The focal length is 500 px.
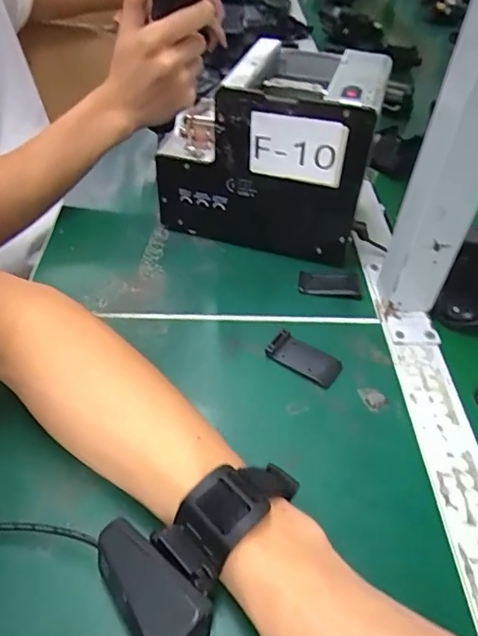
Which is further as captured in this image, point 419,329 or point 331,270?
point 331,270

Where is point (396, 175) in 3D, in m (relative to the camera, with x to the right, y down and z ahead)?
(0.184, -0.165, 0.577)

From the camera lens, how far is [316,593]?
0.733 feet

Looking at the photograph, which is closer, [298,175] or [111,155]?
[298,175]

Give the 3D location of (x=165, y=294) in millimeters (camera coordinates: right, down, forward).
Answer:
(-63, -20, 422)

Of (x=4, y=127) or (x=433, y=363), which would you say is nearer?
(x=433, y=363)

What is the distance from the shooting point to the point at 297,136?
1.262ft

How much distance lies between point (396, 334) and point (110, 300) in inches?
9.39

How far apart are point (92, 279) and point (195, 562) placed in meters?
0.273

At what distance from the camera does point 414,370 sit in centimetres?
38.5

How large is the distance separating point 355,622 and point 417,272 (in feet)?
0.836

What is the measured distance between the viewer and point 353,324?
0.414 m

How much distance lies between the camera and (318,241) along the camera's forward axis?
1.466ft

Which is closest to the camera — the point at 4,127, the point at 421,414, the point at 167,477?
the point at 167,477

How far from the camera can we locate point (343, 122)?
0.366 m

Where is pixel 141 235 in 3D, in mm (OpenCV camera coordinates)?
(-94, -80, 480)

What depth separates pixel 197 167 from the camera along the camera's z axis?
0.434 metres

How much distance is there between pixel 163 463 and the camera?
0.859 feet

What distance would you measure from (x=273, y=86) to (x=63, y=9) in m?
0.619

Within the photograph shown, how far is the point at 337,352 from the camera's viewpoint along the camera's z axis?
1.269ft

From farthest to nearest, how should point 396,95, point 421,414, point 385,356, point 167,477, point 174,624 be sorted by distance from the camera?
point 396,95, point 385,356, point 421,414, point 167,477, point 174,624

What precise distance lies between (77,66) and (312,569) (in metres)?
0.917

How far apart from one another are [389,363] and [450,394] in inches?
1.92
